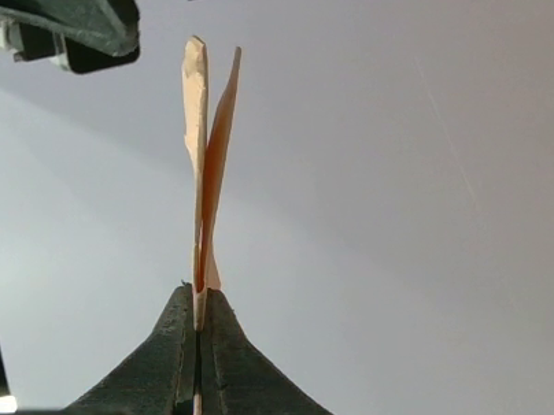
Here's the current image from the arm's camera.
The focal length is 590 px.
Query: What's the camera's distance to point (x=449, y=375)?
A) 15.0 inches
B) 26.0 inches
Result: B) 26.0 inches
Query: What's the depth to point (x=492, y=221)?
A) 14.0 inches
B) 26.4 inches
C) 7.4 inches
Result: B) 26.4 inches
Query: Give the depth of point (x=287, y=45) relative to the camera.
A) 30.3 inches
B) 18.7 inches
Result: A) 30.3 inches
